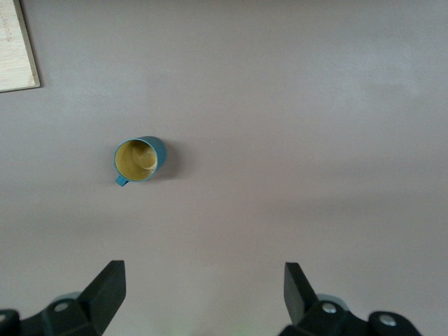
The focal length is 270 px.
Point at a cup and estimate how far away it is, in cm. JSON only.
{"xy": [138, 157], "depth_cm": 58.8}
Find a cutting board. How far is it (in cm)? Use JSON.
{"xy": [17, 66], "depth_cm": 53.9}
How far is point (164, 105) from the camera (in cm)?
57.0
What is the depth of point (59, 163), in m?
0.593
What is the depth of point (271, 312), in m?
0.669
